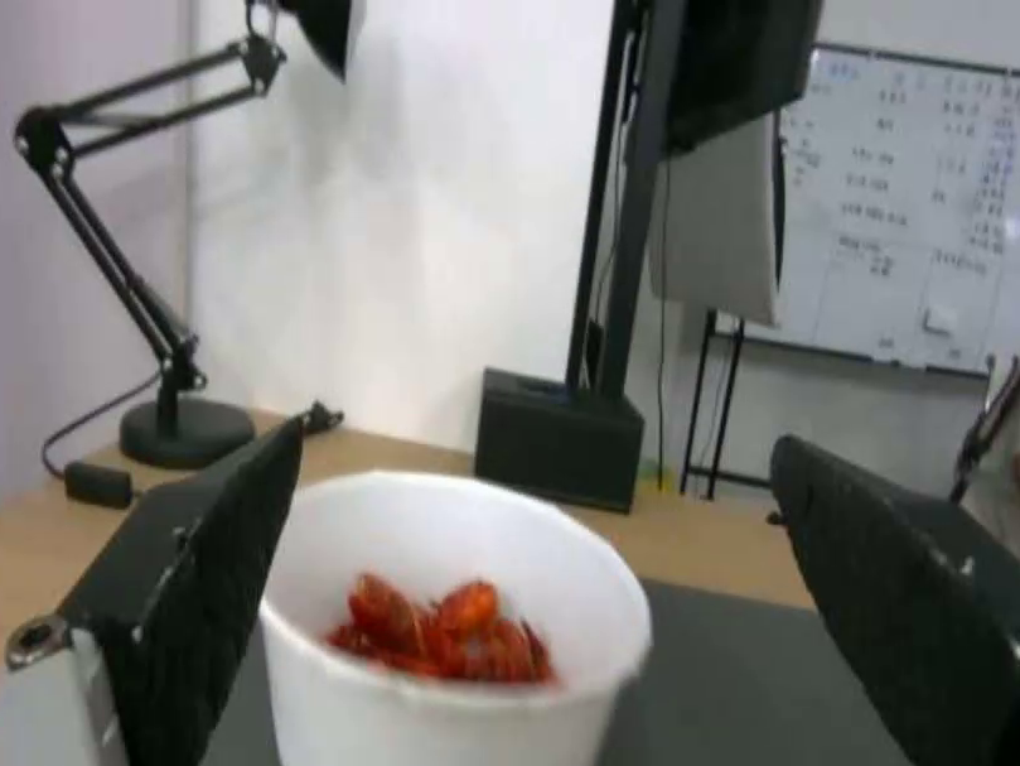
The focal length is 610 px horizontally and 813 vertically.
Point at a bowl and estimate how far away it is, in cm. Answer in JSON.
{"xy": [397, 761], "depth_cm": 28.4}
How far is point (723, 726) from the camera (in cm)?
45.3
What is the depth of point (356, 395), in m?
0.872
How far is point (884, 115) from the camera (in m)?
2.523
